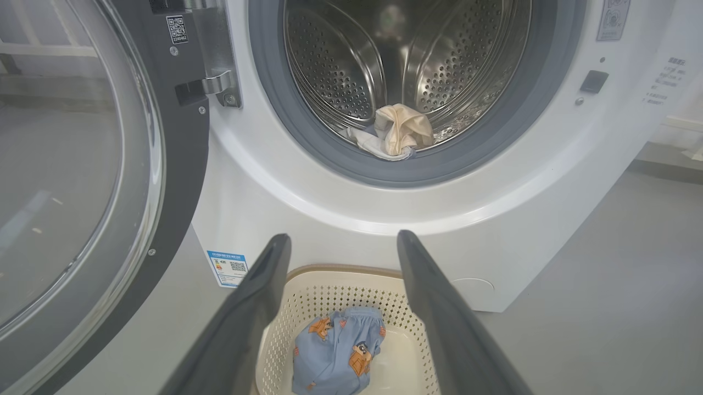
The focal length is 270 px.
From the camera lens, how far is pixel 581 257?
704 millimetres

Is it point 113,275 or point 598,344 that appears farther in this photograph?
point 598,344

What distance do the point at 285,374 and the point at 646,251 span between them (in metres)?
1.017

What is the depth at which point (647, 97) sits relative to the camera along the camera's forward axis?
267 millimetres

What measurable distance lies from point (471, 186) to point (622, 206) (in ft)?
3.162

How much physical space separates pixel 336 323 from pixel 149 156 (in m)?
0.351

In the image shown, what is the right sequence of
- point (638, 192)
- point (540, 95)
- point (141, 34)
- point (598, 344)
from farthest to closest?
point (638, 192), point (598, 344), point (540, 95), point (141, 34)

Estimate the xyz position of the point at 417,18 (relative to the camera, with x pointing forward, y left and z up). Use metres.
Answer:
(0.523, -0.131, 0.339)

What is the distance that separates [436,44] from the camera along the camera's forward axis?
0.553 m

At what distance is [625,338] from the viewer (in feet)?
1.727

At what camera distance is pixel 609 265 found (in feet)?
2.257

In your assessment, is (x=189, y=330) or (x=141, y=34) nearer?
(x=141, y=34)

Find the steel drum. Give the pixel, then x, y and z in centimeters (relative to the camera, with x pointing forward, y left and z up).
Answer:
(351, 61), at (58.2, -0.3, 28.2)

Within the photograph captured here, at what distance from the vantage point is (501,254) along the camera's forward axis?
0.428 metres

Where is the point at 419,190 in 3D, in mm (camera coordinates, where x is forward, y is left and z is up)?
(381, -97, 1)

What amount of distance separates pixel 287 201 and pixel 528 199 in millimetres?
326

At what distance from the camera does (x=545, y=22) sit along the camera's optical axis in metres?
0.258

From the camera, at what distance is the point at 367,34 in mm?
543
